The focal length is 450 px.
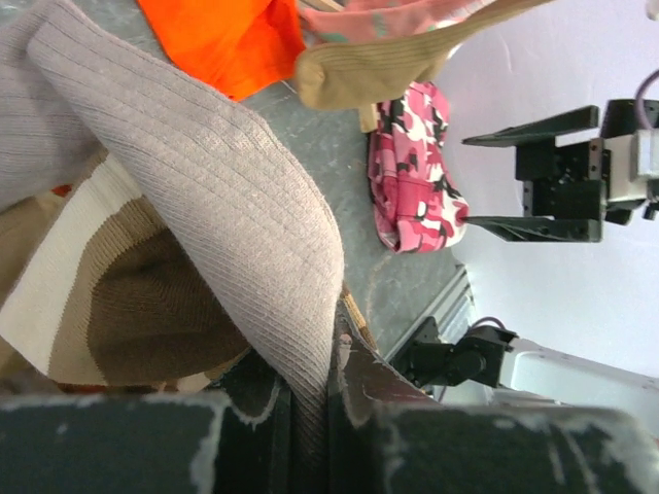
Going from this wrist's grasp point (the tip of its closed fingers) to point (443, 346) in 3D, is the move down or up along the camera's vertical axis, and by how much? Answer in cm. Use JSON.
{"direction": "down", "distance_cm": 12.5}

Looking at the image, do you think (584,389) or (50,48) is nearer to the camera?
(50,48)

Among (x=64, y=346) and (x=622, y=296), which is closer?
(x=64, y=346)

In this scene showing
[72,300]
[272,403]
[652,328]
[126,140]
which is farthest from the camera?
[652,328]

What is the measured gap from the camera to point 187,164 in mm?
87

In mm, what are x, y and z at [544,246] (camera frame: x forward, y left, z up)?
(831, -396, 1)

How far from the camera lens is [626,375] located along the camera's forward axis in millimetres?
525

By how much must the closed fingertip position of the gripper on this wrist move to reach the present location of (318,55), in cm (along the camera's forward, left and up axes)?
(28.6, 0.5, 20.7)

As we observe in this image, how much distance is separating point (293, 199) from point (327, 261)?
16 mm

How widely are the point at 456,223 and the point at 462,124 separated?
18.8cm

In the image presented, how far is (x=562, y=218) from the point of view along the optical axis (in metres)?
0.445

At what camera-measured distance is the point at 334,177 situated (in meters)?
0.586

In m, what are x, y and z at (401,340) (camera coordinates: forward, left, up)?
(0.677, -0.108, -0.141)

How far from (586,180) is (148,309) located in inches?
17.34

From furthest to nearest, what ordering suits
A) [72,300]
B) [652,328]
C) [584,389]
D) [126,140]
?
[652,328]
[584,389]
[72,300]
[126,140]

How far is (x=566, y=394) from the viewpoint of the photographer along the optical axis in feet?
1.790

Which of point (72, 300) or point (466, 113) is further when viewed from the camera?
point (466, 113)

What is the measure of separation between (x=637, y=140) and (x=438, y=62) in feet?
0.624

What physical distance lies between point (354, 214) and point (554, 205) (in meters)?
0.247

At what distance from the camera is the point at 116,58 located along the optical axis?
91 mm

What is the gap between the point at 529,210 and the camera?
0.493m

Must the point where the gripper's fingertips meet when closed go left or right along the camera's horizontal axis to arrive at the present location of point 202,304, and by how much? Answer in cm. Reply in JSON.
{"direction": "left", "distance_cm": 3.3}

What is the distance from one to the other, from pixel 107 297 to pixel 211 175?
5.9 cm

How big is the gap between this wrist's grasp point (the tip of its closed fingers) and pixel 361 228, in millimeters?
481

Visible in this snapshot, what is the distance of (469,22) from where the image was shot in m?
0.380

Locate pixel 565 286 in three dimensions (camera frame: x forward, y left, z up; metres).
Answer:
(0.833, -0.438, -0.074)

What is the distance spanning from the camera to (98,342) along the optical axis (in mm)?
124
